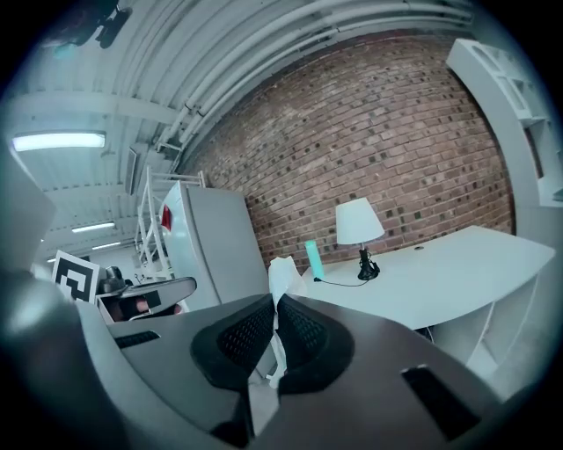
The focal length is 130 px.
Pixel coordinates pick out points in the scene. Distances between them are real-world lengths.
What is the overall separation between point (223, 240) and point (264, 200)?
1.492 ft

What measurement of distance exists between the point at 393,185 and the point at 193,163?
211.0 cm

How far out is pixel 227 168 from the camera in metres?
1.21

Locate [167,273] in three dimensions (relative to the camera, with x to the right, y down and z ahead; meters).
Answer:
(-0.869, 0.363, 0.813)

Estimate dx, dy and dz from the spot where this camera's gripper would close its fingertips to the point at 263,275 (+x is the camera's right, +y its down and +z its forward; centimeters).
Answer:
(-12.7, 33.4, 90.9)

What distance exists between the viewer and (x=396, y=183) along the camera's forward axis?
618 mm

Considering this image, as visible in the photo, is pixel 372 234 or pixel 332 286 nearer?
pixel 372 234

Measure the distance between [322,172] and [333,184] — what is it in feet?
0.36

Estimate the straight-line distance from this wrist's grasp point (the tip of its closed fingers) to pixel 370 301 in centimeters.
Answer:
46.8

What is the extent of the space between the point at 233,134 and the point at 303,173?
33.72 inches

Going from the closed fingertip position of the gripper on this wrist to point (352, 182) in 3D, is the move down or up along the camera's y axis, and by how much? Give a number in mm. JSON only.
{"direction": "up", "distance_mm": 329}

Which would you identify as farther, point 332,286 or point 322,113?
point 322,113

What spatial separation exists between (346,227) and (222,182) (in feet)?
4.05

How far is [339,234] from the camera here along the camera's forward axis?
549 millimetres

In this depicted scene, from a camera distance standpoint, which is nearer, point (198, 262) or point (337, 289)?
point (337, 289)

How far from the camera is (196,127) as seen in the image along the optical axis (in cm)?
110.4

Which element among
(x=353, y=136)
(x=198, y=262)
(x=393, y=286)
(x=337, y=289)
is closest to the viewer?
(x=393, y=286)

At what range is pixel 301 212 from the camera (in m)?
0.93

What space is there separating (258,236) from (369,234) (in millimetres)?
867

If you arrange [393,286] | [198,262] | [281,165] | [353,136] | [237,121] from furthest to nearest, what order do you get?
[237,121] → [281,165] → [353,136] → [198,262] → [393,286]

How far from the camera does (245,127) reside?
1046 millimetres

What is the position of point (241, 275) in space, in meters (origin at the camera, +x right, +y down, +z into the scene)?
(-0.256, 0.322, 0.830)

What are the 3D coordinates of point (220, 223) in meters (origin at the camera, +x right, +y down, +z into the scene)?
(-0.382, -0.020, 0.806)

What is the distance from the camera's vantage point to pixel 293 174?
35.97 inches

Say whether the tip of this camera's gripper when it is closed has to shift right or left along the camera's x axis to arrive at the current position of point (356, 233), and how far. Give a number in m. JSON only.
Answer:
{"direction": "right", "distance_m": 0.304}

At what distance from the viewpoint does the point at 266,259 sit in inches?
44.54

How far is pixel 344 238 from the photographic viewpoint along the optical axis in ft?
1.70
